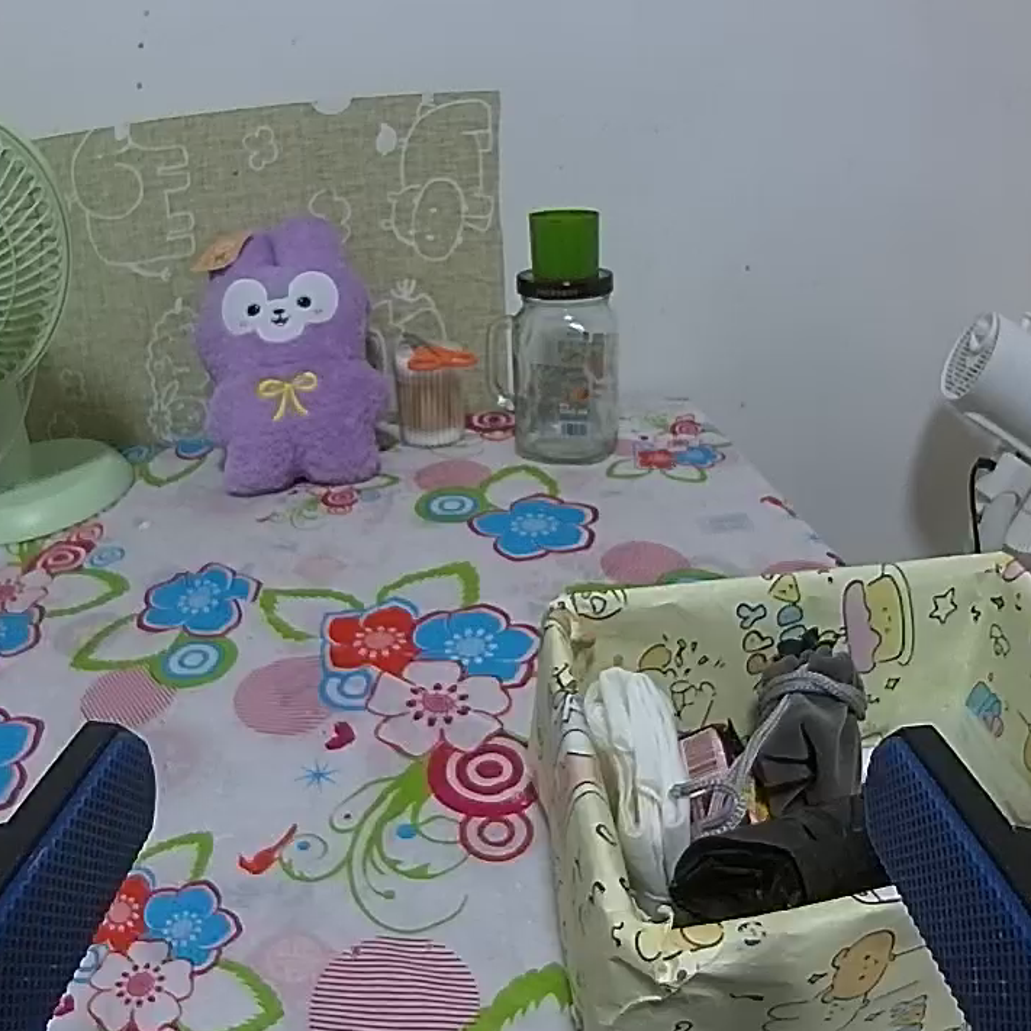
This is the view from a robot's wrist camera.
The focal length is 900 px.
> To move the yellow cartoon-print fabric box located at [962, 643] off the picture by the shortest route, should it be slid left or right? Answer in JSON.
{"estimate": "right"}
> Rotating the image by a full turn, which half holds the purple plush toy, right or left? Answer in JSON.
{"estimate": "left"}
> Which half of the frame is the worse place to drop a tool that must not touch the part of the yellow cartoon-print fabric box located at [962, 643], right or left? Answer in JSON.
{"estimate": "right"}
